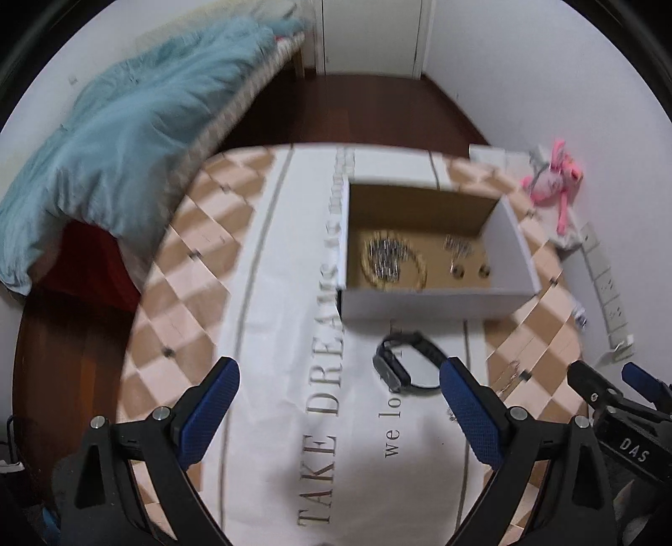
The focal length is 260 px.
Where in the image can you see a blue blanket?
(126, 139)

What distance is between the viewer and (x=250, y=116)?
1.306m

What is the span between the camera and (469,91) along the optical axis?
108.7 cm

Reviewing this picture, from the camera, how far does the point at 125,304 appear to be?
0.445 meters

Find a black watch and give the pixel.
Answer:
[403, 363]

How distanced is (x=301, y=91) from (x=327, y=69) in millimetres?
534

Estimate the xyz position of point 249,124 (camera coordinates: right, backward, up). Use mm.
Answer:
(-524, -1247, 951)

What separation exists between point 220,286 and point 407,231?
0.733 feet

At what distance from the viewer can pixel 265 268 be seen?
0.895ft

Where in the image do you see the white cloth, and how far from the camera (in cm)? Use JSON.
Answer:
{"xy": [286, 336], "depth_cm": 23.9}

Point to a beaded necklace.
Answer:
(393, 258)

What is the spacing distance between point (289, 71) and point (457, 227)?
2.294 metres

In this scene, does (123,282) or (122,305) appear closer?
(123,282)

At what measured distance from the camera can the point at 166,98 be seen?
0.972 ft

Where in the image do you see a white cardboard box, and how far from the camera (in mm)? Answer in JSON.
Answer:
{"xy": [424, 300], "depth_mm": 195}

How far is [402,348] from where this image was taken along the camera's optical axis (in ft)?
0.763

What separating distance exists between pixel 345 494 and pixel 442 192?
0.305m

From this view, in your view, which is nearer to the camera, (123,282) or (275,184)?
(275,184)

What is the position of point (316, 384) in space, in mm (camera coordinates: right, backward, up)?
(-19, -218, -88)

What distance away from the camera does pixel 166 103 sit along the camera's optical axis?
0.970 ft

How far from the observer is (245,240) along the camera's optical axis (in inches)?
11.45

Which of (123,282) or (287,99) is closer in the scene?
(123,282)
